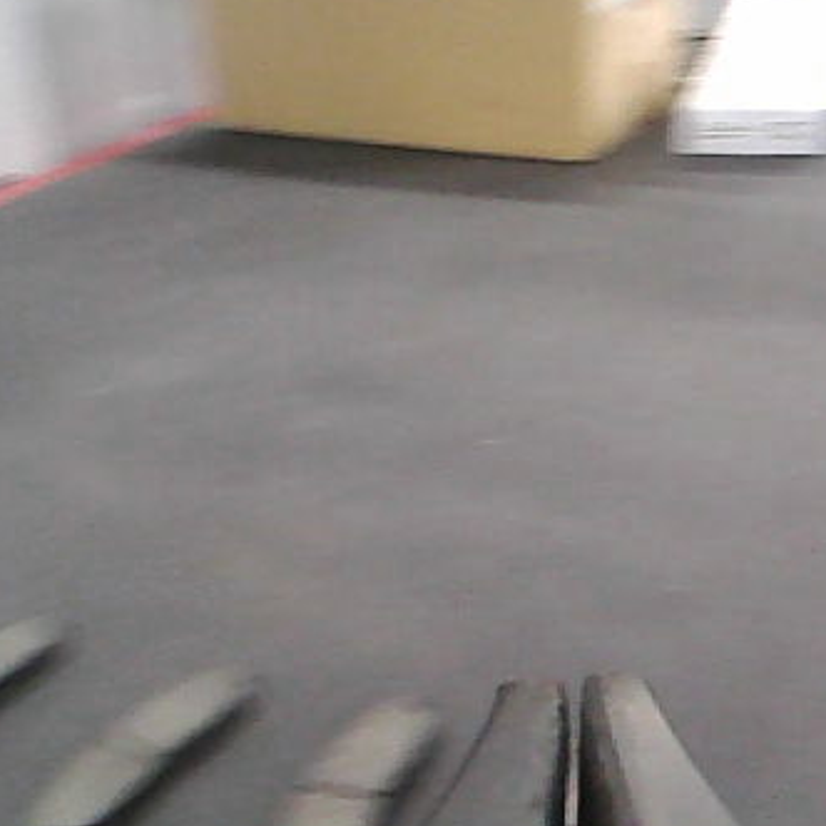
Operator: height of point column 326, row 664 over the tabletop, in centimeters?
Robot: ~0 cm
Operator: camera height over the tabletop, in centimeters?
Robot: ~35 cm
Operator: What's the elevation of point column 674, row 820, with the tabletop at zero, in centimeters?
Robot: ~28 cm
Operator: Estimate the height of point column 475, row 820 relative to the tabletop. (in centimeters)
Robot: ~28 cm
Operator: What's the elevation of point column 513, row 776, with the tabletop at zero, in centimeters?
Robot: ~28 cm
